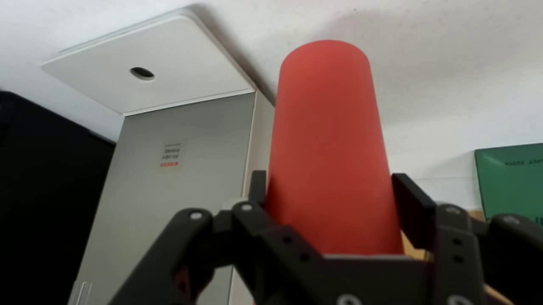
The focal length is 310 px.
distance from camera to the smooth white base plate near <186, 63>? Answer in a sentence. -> In this image, the depth of the smooth white base plate near <186, 63> is roughly 0.267 m.
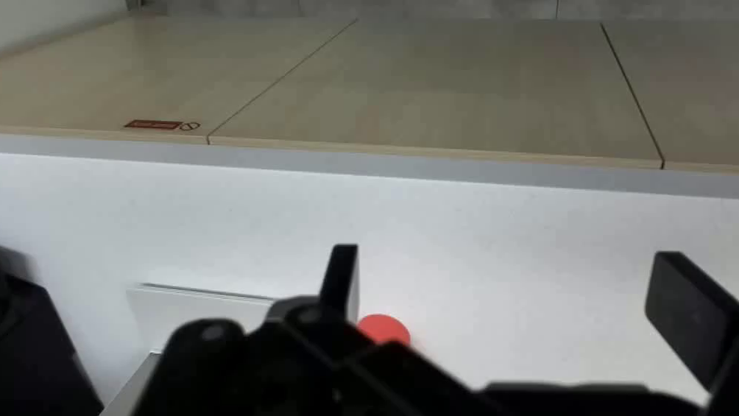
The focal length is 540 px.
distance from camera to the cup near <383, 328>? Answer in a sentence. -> In this image, the depth of the cup near <383, 328> is roughly 0.547 m.
